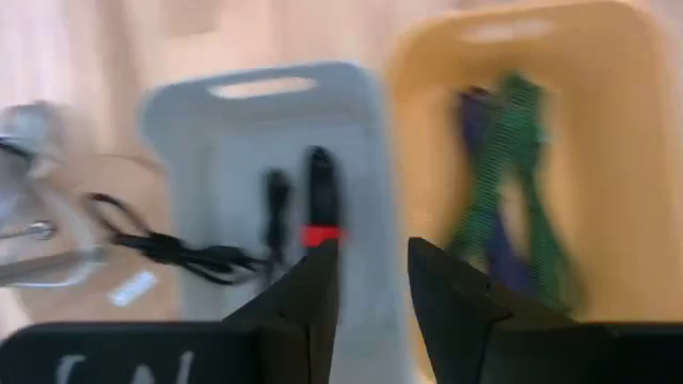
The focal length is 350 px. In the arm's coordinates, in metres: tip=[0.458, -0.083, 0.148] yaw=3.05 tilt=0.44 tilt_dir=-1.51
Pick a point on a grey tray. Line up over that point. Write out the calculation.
Grey tray: at (213, 127)
Where the gripper would land: (373, 238)
Error right in the picture: about -0.117 m
Error up in the picture: about 0.083 m
Picture right, in the arm's axes = (cos(yaw), sin(yaw)) = (cos(3.05), sin(3.05)) = (-0.996, 0.091)
Picture up, in the arm's axes = (-sin(yaw), cos(yaw)) = (-0.091, -0.996)
Move = error right * picture right + error up * picture up = -0.117 * (-0.996, 0.091) + 0.083 * (-0.091, -0.996) = (0.109, -0.093) m
Goal = tip + move = (0.458, -0.083) + (0.109, -0.093) = (0.567, -0.176) m
Distance to move = sqrt(0.109^2 + (-0.093)^2) = 0.143 m
Lined up to begin with (within 0.02 m)? 0.143 >= 0.02, so no
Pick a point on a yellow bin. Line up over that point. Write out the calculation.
Yellow bin: at (618, 160)
Where the gripper would land: (373, 238)
Error right in the picture: about 0.142 m
Error up in the picture: about 0.046 m
Picture right, in the arm's axes = (cos(yaw), sin(yaw)) = (cos(3.05), sin(3.05)) = (-0.996, 0.091)
Picture up, in the arm's axes = (-sin(yaw), cos(yaw)) = (-0.091, -0.996)
Move = error right * picture right + error up * picture up = 0.142 * (-0.996, 0.091) + 0.046 * (-0.091, -0.996) = (-0.146, -0.033) m
Goal = tip + move = (0.458, -0.083) + (-0.146, -0.033) = (0.312, -0.116) m
Distance to move = sqrt((-0.146)^2 + (-0.033)^2) = 0.150 m
Lined up to begin with (within 0.02 m)? 0.150 >= 0.02, so no
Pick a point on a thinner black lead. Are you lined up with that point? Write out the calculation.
Thinner black lead: at (171, 254)
Where the gripper would land: (373, 238)
Error right in the picture: about -0.117 m
Error up in the picture: about -0.008 m
Picture right, in the arm's axes = (cos(yaw), sin(yaw)) = (cos(3.05), sin(3.05)) = (-0.996, 0.091)
Picture up, in the arm's axes = (-sin(yaw), cos(yaw)) = (-0.091, -0.996)
Move = error right * picture right + error up * picture up = -0.117 * (-0.996, 0.091) + (-0.008) * (-0.091, -0.996) = (0.117, -0.003) m
Goal = tip + move = (0.458, -0.083) + (0.117, -0.003) = (0.575, -0.086) m
Distance to move = sqrt(0.117^2 + (-0.003)^2) = 0.117 m
Lined up (within 0.02 m)? 0.117 >= 0.02, so no
